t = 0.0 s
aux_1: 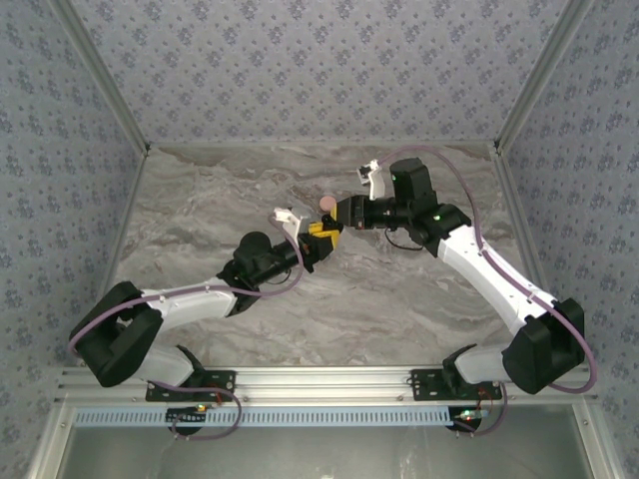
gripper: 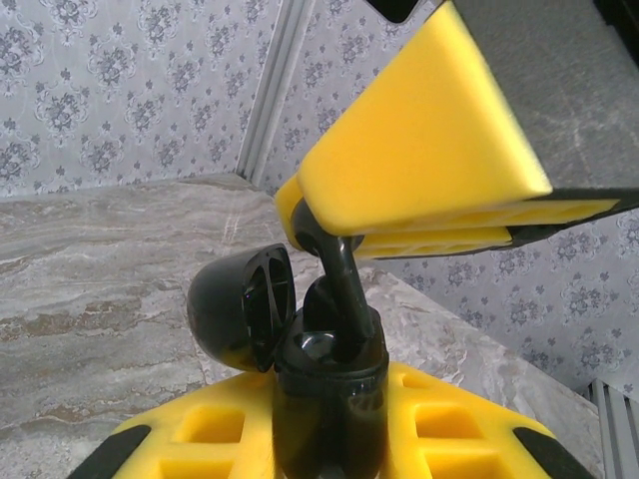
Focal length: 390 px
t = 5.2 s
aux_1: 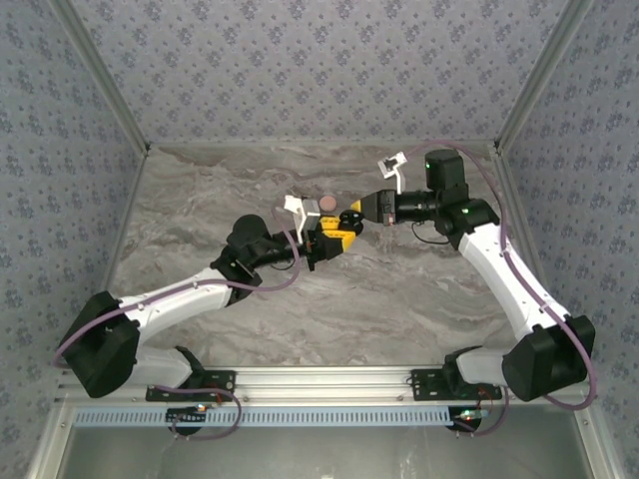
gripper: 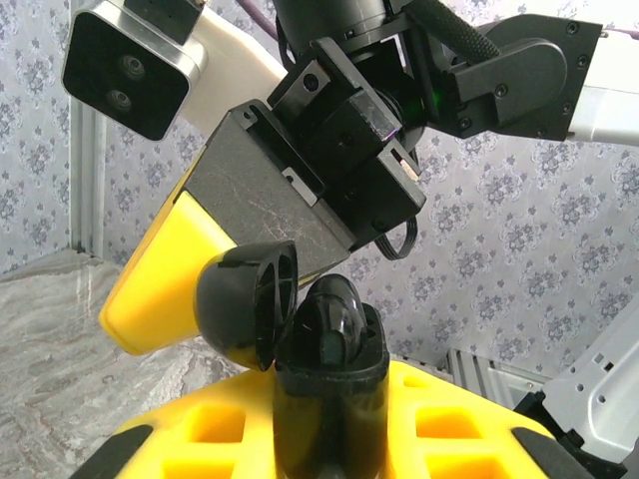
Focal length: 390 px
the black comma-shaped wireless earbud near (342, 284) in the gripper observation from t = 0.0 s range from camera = 7.3 cm.
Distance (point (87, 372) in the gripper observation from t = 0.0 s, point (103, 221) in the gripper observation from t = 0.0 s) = 23.7 cm.
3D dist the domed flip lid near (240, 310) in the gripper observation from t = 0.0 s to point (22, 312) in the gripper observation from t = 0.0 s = 37.9 cm.
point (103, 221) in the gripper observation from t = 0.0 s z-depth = 49.3 cm.
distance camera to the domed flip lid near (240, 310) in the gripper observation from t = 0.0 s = 6.2 cm.
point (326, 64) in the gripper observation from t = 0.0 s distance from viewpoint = 71.9 cm.
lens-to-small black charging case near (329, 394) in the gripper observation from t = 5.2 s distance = 6.0 cm.
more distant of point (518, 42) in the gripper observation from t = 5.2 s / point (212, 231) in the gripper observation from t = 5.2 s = Point (518, 42) in the gripper observation from t = 5.2 s.
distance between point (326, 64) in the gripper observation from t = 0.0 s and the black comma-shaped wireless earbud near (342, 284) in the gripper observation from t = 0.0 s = 72.7 cm.
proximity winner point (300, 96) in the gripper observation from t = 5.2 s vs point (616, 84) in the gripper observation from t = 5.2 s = Point (300, 96) in the gripper observation from t = 5.2 s.
